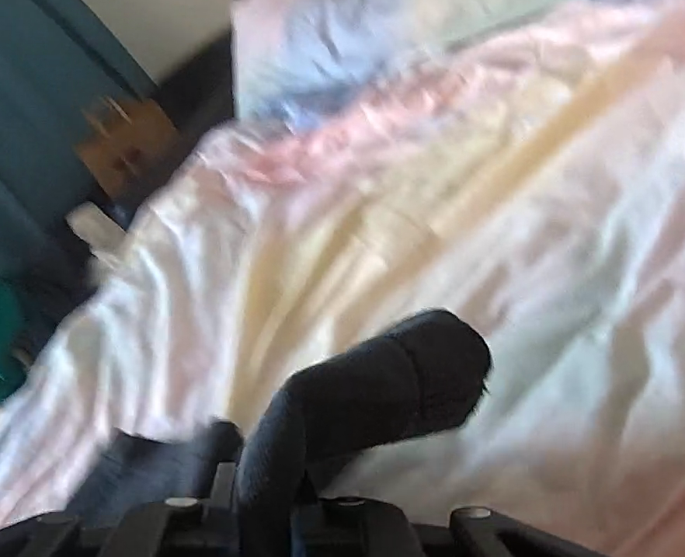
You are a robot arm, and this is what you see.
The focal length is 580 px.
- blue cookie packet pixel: not in the image
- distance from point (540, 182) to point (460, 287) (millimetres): 96
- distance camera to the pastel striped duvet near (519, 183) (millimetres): 385
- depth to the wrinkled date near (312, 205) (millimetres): no wrinkled date in view
